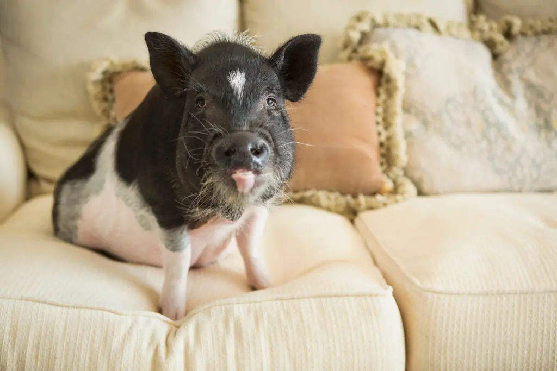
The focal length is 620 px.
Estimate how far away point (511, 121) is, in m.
1.07
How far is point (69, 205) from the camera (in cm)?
86.2
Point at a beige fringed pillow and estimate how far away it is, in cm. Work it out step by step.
Location: (320, 124)
Opposite edges: (88, 77), (402, 151)
Size in the image = √((402 − 88)² + (151 − 77)²) = 323 px
Actual size ≈ 53.9 cm
Depth = focal length × actual size / size in the image = 620 × 53.9 / 323 = 103.5 cm
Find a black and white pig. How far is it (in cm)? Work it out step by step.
Location: (192, 161)
Opposite edges: (114, 254), (305, 33)
Size in the image = √((305 − 114)² + (254 − 33)²) = 292 px
Actual size ≈ 34.5 cm
Depth = focal length × actual size / size in the image = 620 × 34.5 / 292 = 73.3 cm
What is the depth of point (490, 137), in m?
1.06
